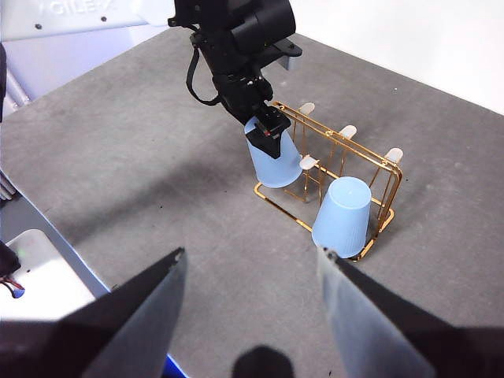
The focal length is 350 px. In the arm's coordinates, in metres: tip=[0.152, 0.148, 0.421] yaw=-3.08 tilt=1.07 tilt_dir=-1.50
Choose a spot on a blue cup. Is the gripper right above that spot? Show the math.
Blue cup: at (340, 226)
Going straight down, the gripper lands: below the picture
Offset right in the picture ≈ 0.111 m
Offset up in the picture ≈ 0.206 m
Picture right, in the arm's axes = (cos(yaw), sin(yaw)) = (cos(-3.08), sin(-3.08)) = (-0.998, -0.062)
Picture up, in the arm's axes = (-sin(yaw), cos(yaw)) = (0.062, -0.998)
Move = offset right * picture right + offset up * picture up = 0.111 * (-0.998, -0.062) + 0.206 * (0.062, -0.998) = (-0.098, -0.212) m
Target = tip + move = (0.152, 0.148) + (-0.098, -0.212) = (0.054, -0.064) m
Distance to move = sqrt((-0.098)^2 + (-0.212)^2) = 0.234 m
Lined up (within 0.02 m)? 0.234 >= 0.02, so no
